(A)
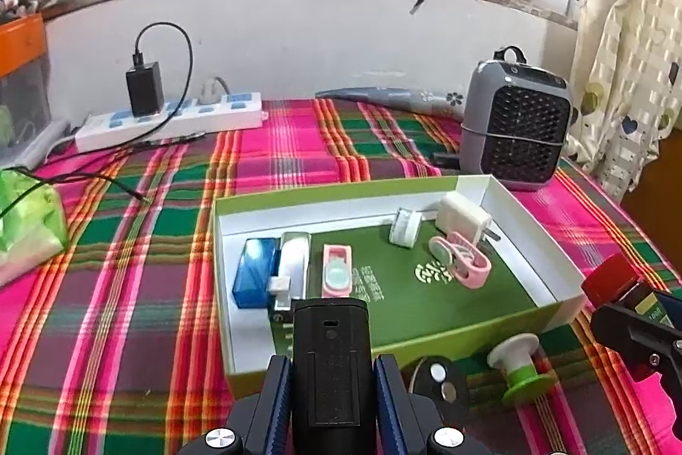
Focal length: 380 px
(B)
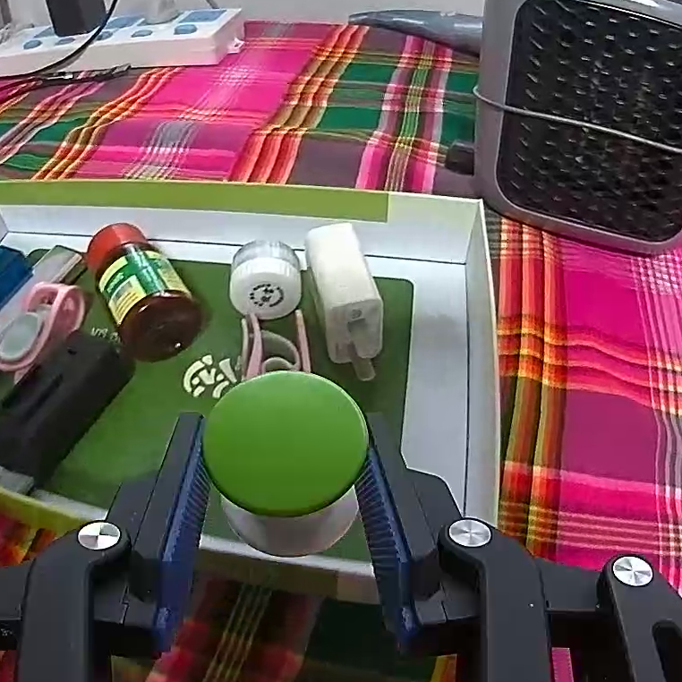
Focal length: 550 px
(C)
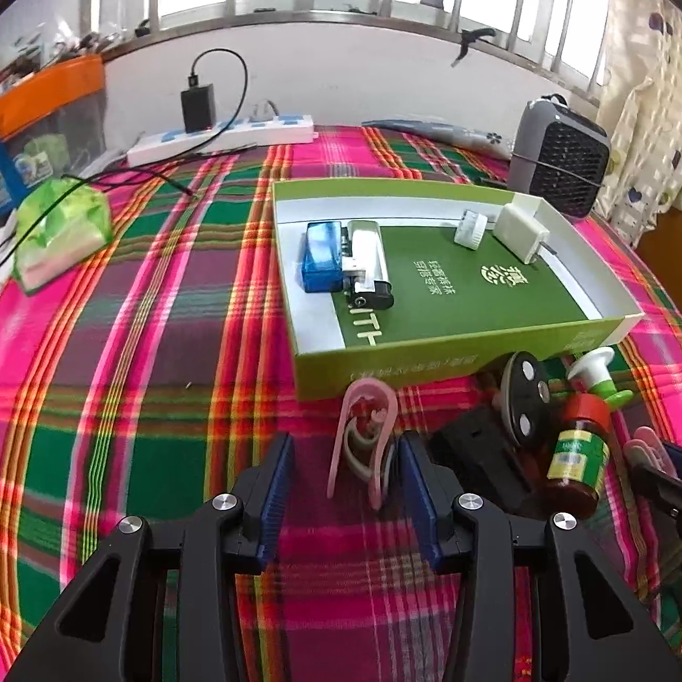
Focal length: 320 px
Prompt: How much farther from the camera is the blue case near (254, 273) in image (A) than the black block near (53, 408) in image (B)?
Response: 6.1 cm

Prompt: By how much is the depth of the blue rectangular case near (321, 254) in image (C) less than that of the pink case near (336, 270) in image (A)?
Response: 5.9 cm

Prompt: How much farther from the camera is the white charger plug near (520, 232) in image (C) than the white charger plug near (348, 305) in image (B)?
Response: 2.9 cm

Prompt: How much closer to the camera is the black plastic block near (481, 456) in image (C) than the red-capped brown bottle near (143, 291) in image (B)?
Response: 8.0 cm

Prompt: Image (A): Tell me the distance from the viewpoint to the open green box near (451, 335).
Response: 18.4 cm

